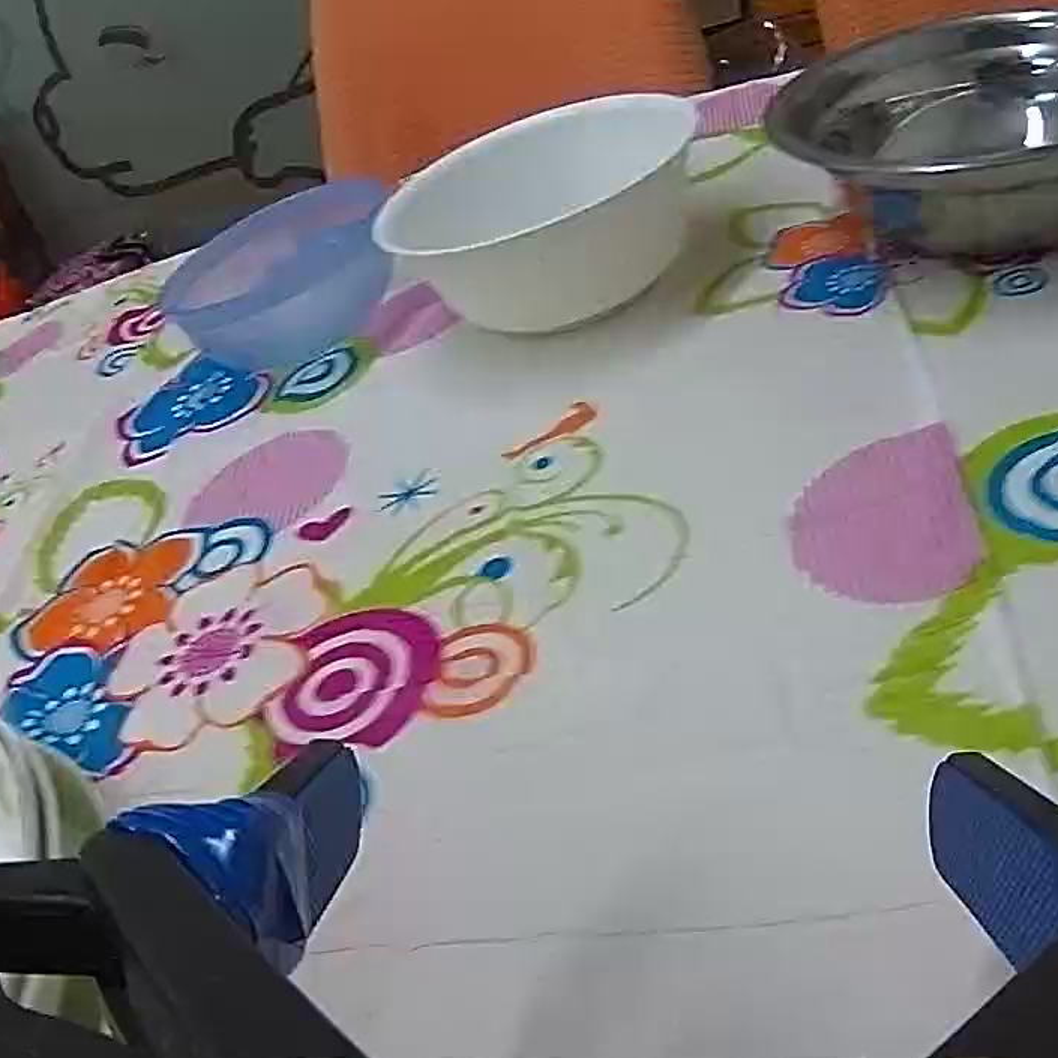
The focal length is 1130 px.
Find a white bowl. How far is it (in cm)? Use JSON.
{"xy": [602, 228], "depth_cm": 32.7}
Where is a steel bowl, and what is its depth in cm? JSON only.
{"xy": [1028, 161], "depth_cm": 27.4}
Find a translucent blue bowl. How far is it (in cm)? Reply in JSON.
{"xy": [302, 296], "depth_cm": 37.7}
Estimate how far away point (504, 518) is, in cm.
29.3
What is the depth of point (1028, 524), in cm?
23.3
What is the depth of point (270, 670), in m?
0.274
